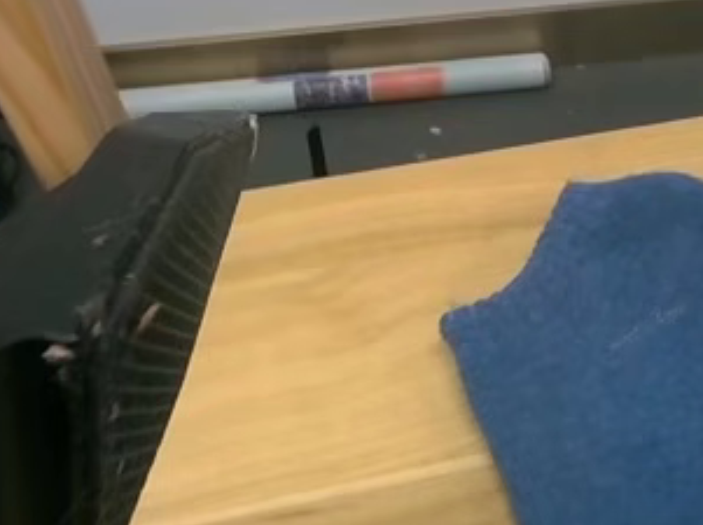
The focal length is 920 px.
> Looking at this photo, what's the depth of the surface at [444, 78]? Measure in millimetres. Roughly is fine. Just the number.
1174
> If I'm looking through this camera, how far away is the surface at [176, 190]? Measure in millimetres. Roughly is fine. Just the number.
78
> Need depth of the surface at [31, 227] from the camera. Measure in millimetres. Roughly is fine. Just the number.
74
> Quick one: depth of the surface at [409, 185]? Measure in millimetres. Roughly is fine. Just the number.
314
> Estimate how far the surface at [430, 52] lies from the surface at [627, 302] in the physical scene. Measure in millimetres. Roughly is fine. Just the number.
949
> Distance of the surface at [31, 227] relative to the surface at [52, 400]? Measure in millimetres. Roughly is fine. Just the number.
15
> Depth check: which is nearer the camera, the surface at [52, 400] or the surface at [627, 302]?
surface at [52, 400]
> What's the 3D distance the surface at [176, 190] to the surface at [444, 78]? Measure in millimetres. Roughly is fine. Just the number.
1128
